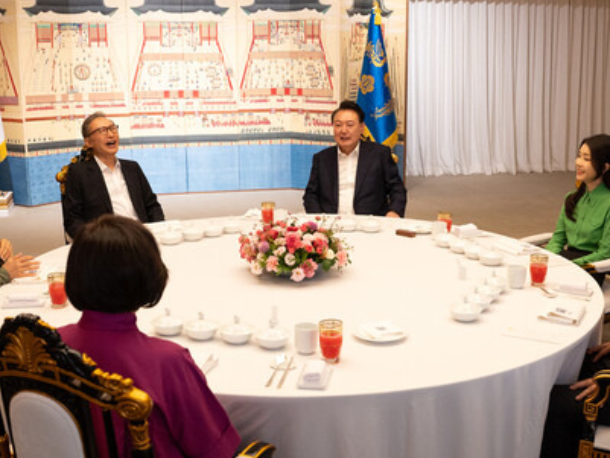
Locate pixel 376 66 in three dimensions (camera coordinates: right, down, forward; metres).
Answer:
(0.75, -1.71, 8.91)

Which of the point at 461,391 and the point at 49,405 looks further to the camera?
the point at 461,391

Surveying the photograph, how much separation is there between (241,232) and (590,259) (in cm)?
173

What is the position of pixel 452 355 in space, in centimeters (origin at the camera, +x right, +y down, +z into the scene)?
(46, 39, 260)

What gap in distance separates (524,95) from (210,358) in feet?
30.8

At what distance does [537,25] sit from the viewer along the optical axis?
1094cm

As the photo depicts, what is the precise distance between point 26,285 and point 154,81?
5.75 m

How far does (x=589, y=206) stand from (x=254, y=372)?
2.35 metres

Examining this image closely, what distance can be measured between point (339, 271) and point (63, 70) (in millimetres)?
5938

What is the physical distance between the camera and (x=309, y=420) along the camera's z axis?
2358 mm

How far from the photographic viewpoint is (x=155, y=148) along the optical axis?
9.07m

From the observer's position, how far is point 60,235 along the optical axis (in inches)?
301

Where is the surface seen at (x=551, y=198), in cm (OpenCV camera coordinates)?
(271, -33, 925)

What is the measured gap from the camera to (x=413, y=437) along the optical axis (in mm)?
2409

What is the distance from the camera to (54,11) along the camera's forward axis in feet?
28.0

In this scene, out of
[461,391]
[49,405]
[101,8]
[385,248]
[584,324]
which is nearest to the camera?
[49,405]

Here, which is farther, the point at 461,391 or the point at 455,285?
the point at 455,285

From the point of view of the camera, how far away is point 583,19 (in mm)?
11109

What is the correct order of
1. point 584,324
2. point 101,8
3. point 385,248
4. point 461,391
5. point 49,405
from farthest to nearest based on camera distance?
point 101,8 → point 385,248 → point 584,324 → point 461,391 → point 49,405

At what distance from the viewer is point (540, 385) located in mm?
2600

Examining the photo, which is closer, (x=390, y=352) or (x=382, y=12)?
(x=390, y=352)

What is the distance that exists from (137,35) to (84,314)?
7234mm

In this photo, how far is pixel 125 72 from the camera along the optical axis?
8840 mm
